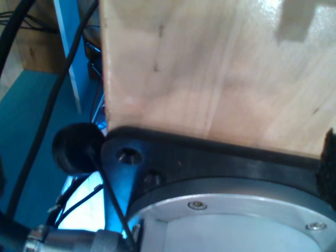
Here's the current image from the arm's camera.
Distance, the surface at column 112, row 126 to the black mounting plate @ column 210, row 158?
About 4.1 cm.
In the actual world, the surface at column 307, row 231 is how far from the surface at column 298, row 180?
About 3.3 cm.
Which object, the black mounting plate @ column 210, row 158 or the surface at column 239, row 37, has more distance to the camera?
The black mounting plate @ column 210, row 158.
How far off is the surface at column 298, row 180 from whoever took this picture?
About 13.0 cm.
whether the surface at column 307, row 231 is farther from the viewer than the surface at column 138, row 102
Reply YES or NO.
YES.
Check if the surface at column 252, row 190 is closer to camera than the surface at column 250, row 103. Reply YES or NO.
NO.
